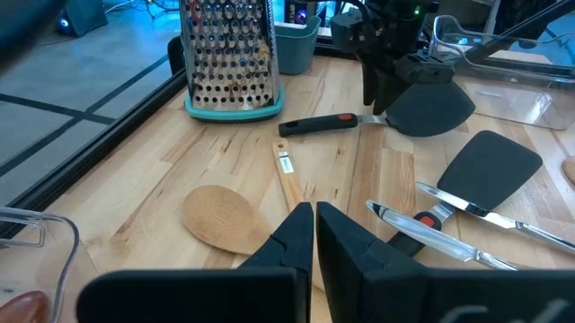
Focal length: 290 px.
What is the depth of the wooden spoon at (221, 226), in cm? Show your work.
Actual size: about 6.6 cm
Edge pixels: (210, 245), (241, 195)
Size in the image = sqrt((241 - 210)^2 + (245 - 195)^2) = 59 px
Distance from the camera = focal length * actual size / size in the image = 290 * 6.6 / 59 = 32.4 cm
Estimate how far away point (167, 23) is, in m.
3.357
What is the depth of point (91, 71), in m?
2.428
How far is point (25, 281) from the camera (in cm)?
26.2
